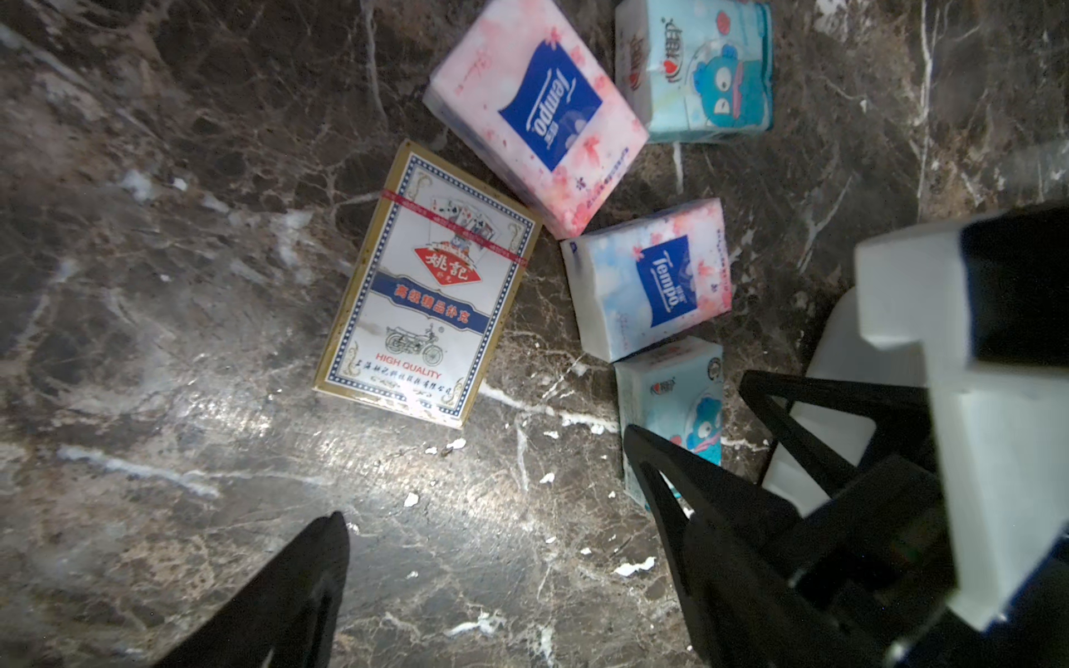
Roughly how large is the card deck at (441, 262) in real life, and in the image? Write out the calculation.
True span ≈ 8.7 cm
Edges: (387, 409), (473, 177)
Span in the image = √((473 − 387)² + (409 − 177)²) = 247 px
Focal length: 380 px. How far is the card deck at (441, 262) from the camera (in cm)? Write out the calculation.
Depth = focal length × true span / span in the image = 380 × 8.7 / 247 = 13.4 cm
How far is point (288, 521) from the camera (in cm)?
15.3
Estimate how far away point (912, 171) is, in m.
0.271
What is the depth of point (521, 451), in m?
0.188
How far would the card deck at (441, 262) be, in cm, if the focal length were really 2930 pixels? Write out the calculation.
Depth = focal length × true span / span in the image = 2930 × 8.7 / 247 = 103.2 cm
